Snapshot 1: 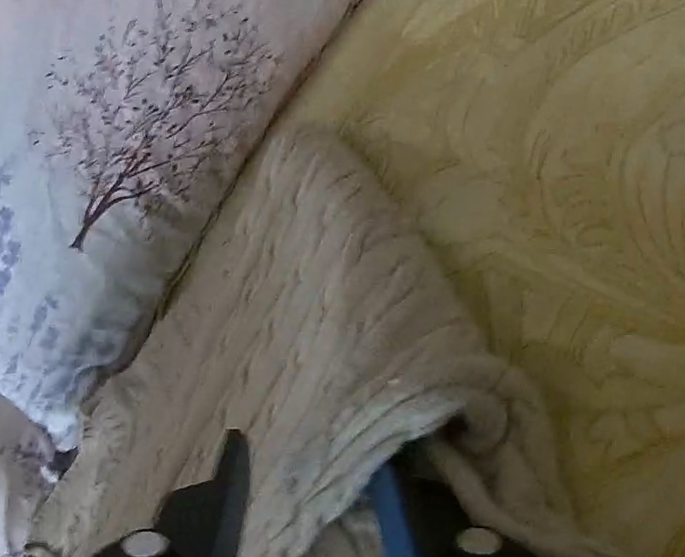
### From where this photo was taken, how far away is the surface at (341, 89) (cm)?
About 22 cm.

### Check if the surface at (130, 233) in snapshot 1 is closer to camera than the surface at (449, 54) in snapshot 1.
No.

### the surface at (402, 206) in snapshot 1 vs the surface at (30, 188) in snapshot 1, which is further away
The surface at (30, 188) in snapshot 1.

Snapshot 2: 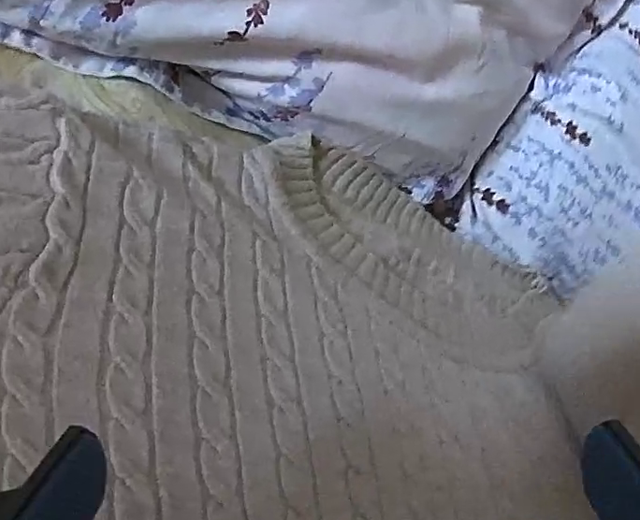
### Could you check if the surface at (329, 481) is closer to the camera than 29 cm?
Yes.

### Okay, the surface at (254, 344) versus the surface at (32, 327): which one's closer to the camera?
The surface at (32, 327).

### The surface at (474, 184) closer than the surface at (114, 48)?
No.

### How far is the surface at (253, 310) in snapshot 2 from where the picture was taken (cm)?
About 21 cm.

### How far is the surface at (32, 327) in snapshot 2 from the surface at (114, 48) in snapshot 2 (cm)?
About 13 cm.

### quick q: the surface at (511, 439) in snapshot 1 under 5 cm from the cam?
No.

